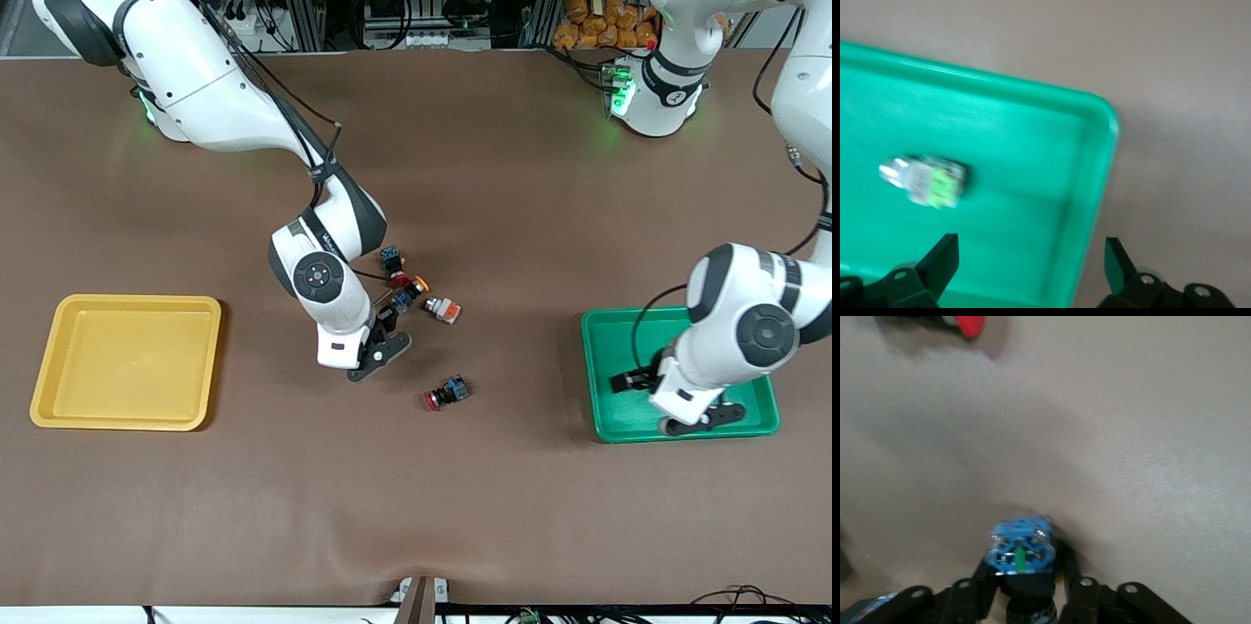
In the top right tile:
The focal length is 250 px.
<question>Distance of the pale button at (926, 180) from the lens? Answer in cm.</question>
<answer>About 20.7 centimeters.</answer>
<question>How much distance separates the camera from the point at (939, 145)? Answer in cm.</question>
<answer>About 23.1 centimeters.</answer>
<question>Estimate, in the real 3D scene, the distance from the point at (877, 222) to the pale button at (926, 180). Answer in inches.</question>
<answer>About 3.8 inches.</answer>
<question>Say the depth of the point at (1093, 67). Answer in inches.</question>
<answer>About 8.5 inches.</answer>
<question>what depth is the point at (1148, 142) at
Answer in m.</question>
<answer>About 0.233 meters.</answer>
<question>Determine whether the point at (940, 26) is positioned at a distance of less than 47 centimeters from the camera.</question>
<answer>Yes.</answer>
